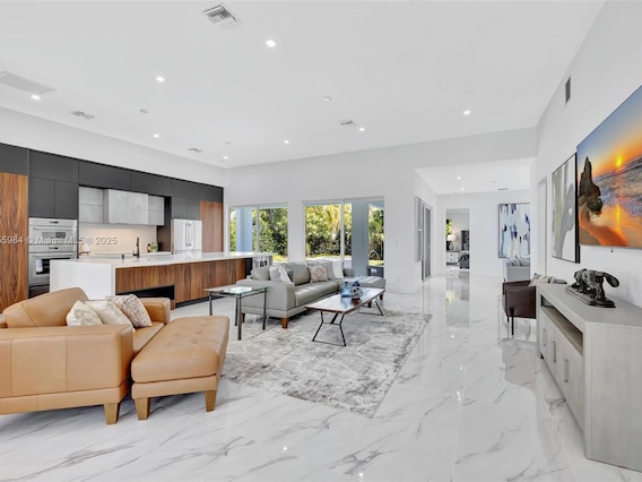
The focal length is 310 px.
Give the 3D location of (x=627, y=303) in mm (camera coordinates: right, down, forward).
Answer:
(2203, 450, 2168)

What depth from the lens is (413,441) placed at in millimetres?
1936

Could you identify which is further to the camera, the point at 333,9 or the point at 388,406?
the point at 333,9

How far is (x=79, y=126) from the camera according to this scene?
618cm

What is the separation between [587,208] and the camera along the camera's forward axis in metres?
2.80

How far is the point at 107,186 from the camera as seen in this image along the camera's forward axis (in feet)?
22.1

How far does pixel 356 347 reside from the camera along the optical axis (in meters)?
3.53

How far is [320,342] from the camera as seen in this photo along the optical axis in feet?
12.3

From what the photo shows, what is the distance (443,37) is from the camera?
3.28 meters

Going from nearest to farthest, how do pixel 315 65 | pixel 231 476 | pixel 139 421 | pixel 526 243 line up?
pixel 231 476, pixel 139 421, pixel 315 65, pixel 526 243

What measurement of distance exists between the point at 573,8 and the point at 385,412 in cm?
391

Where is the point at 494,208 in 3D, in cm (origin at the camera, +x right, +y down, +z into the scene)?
(570, -105, 1008)

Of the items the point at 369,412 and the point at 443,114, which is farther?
the point at 443,114

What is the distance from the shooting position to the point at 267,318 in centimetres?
483

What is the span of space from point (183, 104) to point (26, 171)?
3.03 metres

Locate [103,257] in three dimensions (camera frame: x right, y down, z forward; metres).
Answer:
(-4.43, 0.34, 6.64)

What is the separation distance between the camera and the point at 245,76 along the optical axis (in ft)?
13.7

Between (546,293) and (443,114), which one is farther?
(443,114)

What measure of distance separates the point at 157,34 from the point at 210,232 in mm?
6307

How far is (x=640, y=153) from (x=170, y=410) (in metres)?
3.69

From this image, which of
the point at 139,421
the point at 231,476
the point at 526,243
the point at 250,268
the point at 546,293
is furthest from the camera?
the point at 526,243

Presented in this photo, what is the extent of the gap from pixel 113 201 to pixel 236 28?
522 cm

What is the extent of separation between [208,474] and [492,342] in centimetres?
329
